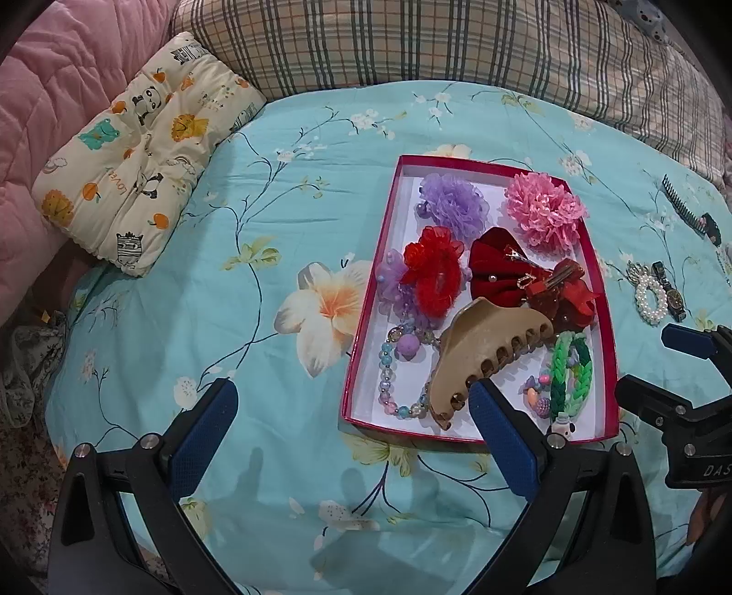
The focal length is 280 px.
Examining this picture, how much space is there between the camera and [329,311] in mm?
235

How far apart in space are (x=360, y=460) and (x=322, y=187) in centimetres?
29.0

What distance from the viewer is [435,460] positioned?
16.4 cm

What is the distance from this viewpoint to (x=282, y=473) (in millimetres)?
170

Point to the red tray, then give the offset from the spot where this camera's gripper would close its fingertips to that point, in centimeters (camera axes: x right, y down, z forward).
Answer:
[366, 321], offset (1.1, -1.9, 7.9)

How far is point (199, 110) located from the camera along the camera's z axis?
360 millimetres

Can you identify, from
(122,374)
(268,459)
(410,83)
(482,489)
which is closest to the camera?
(482,489)

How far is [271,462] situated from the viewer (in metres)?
0.17

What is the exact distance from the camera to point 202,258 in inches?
11.79

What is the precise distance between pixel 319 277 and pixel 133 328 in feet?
0.78

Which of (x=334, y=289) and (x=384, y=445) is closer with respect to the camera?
(x=384, y=445)

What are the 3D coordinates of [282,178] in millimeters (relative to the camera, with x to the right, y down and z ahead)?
(-93, -162, 344)

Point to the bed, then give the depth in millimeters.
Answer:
[256,238], 296 millimeters

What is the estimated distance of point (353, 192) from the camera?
12.20 inches

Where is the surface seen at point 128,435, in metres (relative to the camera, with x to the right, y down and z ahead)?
(-0.225, 0.136, 0.192)

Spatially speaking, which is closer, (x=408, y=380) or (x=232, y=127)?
(x=408, y=380)

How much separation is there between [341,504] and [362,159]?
1.198ft

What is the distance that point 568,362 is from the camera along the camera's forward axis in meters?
0.17

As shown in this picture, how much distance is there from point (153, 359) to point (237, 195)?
0.787ft
